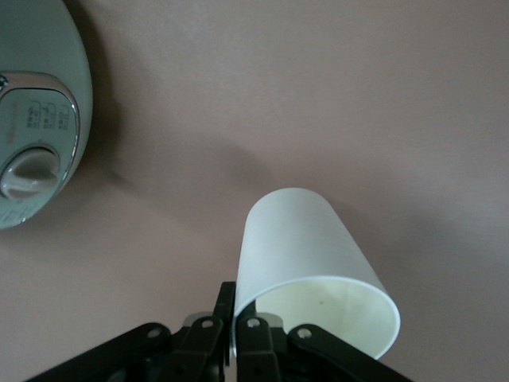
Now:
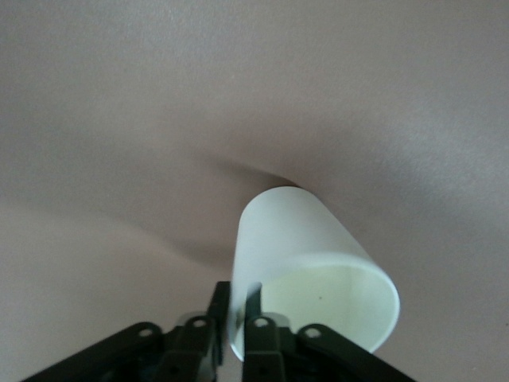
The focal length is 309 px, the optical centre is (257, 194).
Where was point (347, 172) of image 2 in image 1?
[408, 274]
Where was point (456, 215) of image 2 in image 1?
[495, 312]
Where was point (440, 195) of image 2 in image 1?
[480, 296]
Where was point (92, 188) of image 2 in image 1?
[228, 270]
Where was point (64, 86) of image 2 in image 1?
[223, 206]
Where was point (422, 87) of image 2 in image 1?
[465, 221]
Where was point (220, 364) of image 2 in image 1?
on the gripper
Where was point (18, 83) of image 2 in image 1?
[195, 202]
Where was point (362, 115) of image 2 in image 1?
[420, 237]
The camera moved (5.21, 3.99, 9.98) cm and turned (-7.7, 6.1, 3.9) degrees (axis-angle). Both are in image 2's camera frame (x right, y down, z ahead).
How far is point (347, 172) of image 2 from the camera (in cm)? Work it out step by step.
In image 1: (408, 274)
Lens distortion: small
Without the rotation = (408, 274) rotated by (7.7, -6.1, -3.9) degrees = (370, 220)
Disparity in y = 220 - 172 = 48 px
Pixels from centre = 220 - 194 = 26 px
Depth = (focal length * move down - pixels from centre * move ahead) / disparity = (309 * 3.99 - 26 * 9.98) / 48 = (1232.91 - 259.48) / 48 = 973.43 / 48 = 20.3 cm
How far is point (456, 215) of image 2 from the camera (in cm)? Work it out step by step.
In image 1: (495, 312)
Lens distortion: small
Without the rotation = (495, 312) rotated by (7.7, -6.1, -3.9) degrees = (444, 247)
Disparity in y = 247 - 215 = 32 px
Pixels from centre = 247 - 194 = 53 px
Depth = (focal length * move down - pixels from centre * move ahead) / disparity = (309 * 3.99 - 53 * 9.98) / 32 = (1232.91 - 528.94) / 32 = 703.97 / 32 = 22.0 cm
